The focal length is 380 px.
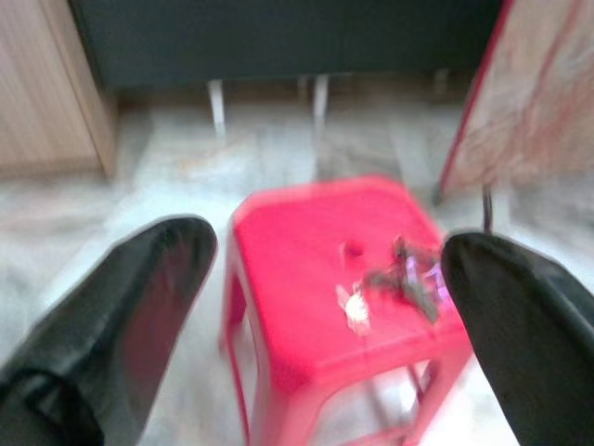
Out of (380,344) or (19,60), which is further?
(19,60)

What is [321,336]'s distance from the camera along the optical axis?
377mm

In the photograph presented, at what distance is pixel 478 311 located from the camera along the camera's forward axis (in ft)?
0.279

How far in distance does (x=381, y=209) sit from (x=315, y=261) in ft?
0.456

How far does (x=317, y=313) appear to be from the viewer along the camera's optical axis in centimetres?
39.4

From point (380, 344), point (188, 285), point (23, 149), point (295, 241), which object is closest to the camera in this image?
point (188, 285)

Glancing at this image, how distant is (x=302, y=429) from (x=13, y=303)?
2.527 feet

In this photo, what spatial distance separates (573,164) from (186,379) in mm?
1102

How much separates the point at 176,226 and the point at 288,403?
1.173ft

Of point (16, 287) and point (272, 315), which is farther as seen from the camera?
point (16, 287)

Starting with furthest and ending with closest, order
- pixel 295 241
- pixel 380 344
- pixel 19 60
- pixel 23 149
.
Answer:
pixel 23 149
pixel 19 60
pixel 295 241
pixel 380 344

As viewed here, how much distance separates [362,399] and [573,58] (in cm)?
80.8

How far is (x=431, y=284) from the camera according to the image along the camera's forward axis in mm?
424

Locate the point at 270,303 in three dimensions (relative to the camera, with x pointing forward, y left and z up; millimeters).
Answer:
(399, 25, -89)

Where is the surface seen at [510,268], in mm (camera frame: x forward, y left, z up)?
(75, -44, -10)

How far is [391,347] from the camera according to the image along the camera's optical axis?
14.96 inches

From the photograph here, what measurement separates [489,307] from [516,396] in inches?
0.70

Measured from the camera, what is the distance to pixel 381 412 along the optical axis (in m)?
0.752

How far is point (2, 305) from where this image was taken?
0.842m

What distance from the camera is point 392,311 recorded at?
1.319 feet

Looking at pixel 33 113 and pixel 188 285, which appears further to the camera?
pixel 33 113

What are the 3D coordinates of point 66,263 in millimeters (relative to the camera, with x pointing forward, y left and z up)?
(931, 573, -107)

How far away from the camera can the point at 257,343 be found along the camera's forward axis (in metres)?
0.409
